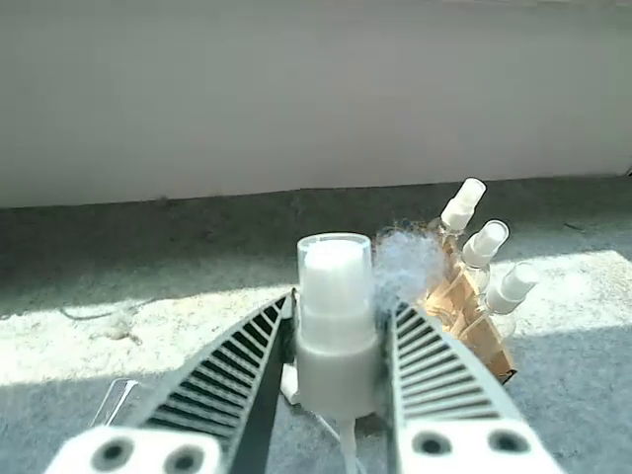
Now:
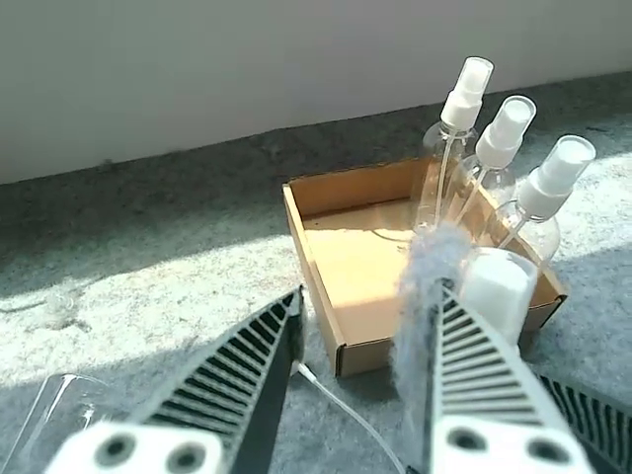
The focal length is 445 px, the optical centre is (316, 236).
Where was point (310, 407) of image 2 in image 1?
[307, 430]
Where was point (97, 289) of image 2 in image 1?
[148, 310]
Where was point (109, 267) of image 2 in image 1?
[159, 292]
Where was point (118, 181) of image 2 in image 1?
[169, 217]
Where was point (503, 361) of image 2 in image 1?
on the gripper
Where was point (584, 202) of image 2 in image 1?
[549, 290]
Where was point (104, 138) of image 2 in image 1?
[163, 181]
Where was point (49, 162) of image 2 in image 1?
[116, 194]
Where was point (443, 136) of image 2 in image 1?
[441, 231]
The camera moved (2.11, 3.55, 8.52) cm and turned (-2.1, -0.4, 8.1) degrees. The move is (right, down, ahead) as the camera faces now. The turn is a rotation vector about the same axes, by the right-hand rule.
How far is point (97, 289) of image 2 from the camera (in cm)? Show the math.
Match in image 1: (148, 310)
Lens distortion: small
Corrected for the turn = (148, 310) rotated by (2.1, 0.4, -8.1) degrees = (163, 316)
Parallax in x = 163 - 97 = 66 px
Pixels from centre = 163 - 316 = -153 px
Depth = (focal length * move right - pixels from centre * move ahead) / parallax = (445 * 2.11 - (-153) * 8.52) / 66 = (938.95 - (-1303.56)) / 66 = 2242.51 / 66 = 34.0 cm
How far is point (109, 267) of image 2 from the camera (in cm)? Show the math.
Match in image 1: (159, 292)
Lens distortion: small
Corrected for the turn = (159, 292) rotated by (2.1, 0.4, -8.1) degrees = (171, 297)
Parallax in x = 171 - 109 = 62 px
Pixels from centre = 171 - 316 = -145 px
Depth = (focal length * move right - pixels from centre * move ahead) / parallax = (445 * 2.11 - (-145) * 8.52) / 62 = (938.95 - (-1235.4)) / 62 = 2174.35 / 62 = 35.1 cm
